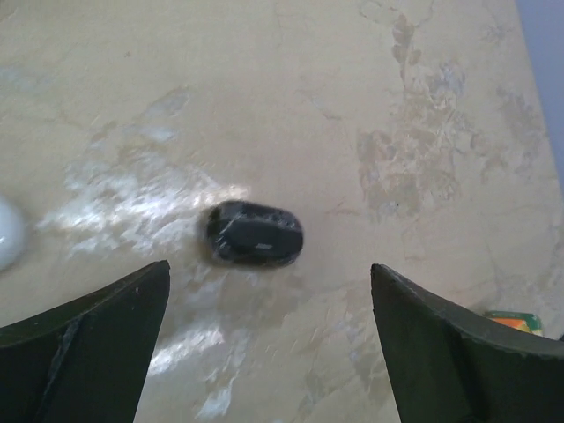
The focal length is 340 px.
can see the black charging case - yes
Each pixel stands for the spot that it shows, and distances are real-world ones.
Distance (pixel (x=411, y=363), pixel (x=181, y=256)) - 14.9 cm
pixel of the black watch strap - can't see any black watch strap
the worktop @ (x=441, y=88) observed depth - 37.2 cm
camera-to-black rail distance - no black rail in this image
